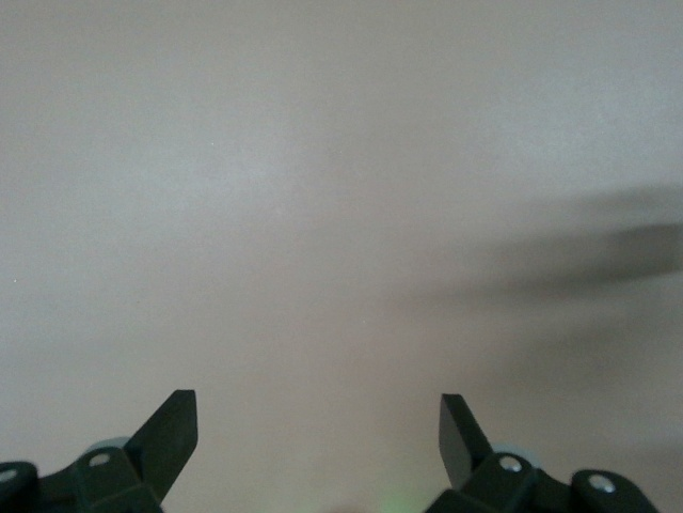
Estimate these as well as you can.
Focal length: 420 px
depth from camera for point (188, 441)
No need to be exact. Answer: 0.14m, roughly.
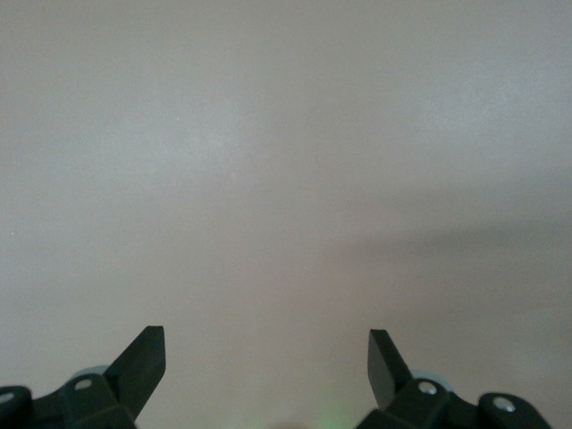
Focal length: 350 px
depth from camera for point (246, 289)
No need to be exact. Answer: 0.64m, roughly.
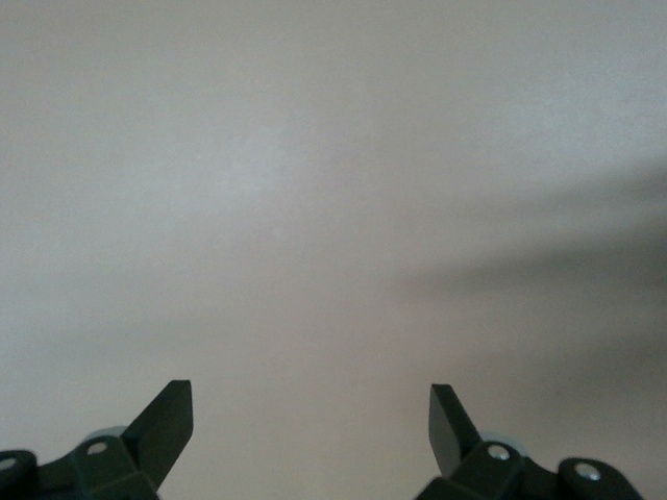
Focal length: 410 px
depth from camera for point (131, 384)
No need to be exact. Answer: 0.57m, roughly.
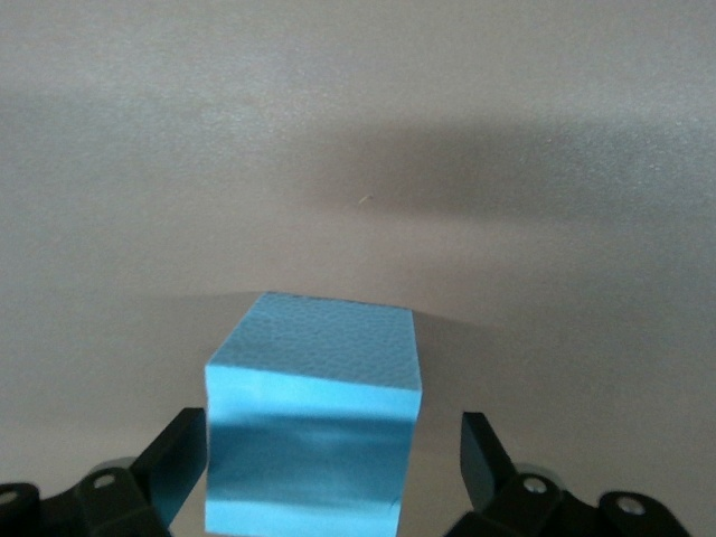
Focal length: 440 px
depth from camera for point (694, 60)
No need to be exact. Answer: 0.14m, roughly.
